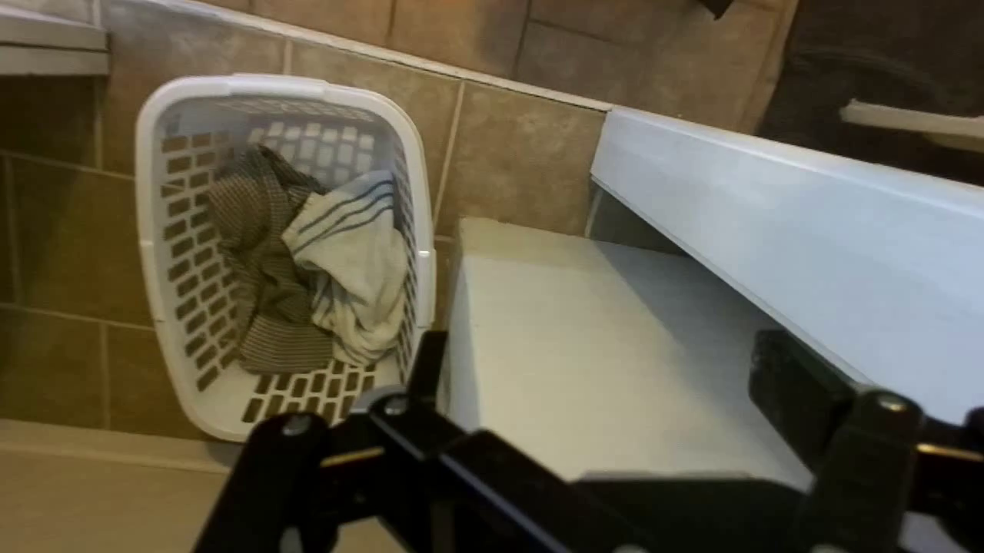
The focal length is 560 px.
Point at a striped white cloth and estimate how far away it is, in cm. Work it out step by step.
Position in the image: (343, 239)
Endpoints: (331, 190), (388, 349)
Size in the image = √((388 - 331)² + (349 - 190)²) = 169 px
Actual size ≈ 30.1 cm
Distance = focal length × actual size / size in the image = 560 × 30.1 / 169 = 99.7 cm
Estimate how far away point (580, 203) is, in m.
1.13
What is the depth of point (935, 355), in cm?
33.5
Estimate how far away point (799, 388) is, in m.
0.13
